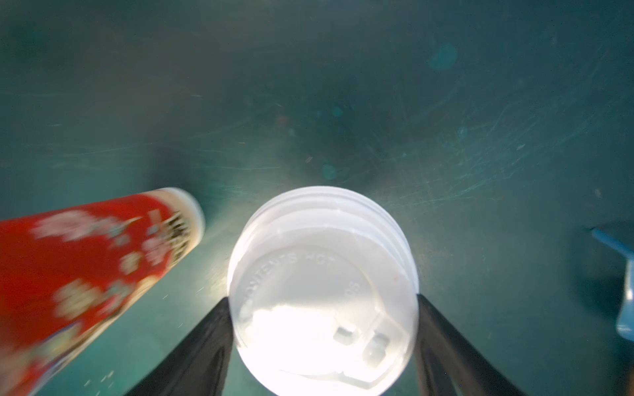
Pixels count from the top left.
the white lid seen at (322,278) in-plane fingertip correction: right by 0 inches, then up by 1 inch
